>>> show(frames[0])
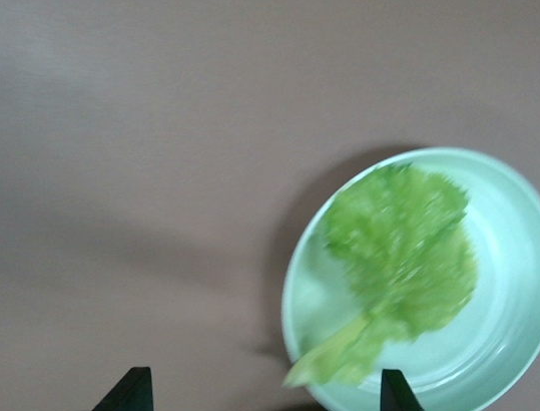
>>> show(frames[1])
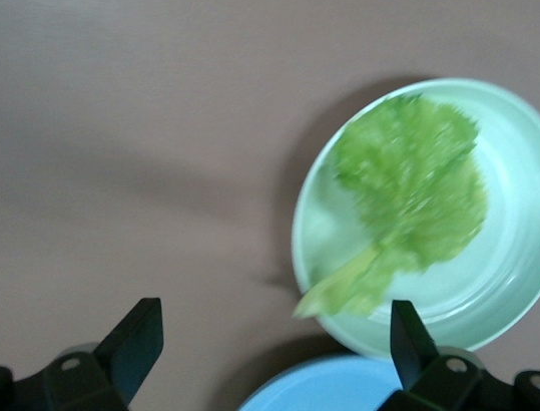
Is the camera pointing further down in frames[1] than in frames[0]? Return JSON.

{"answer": "yes"}

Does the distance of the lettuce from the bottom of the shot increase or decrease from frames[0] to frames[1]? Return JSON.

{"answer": "increase"}

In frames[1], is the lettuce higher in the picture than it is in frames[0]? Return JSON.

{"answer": "yes"}

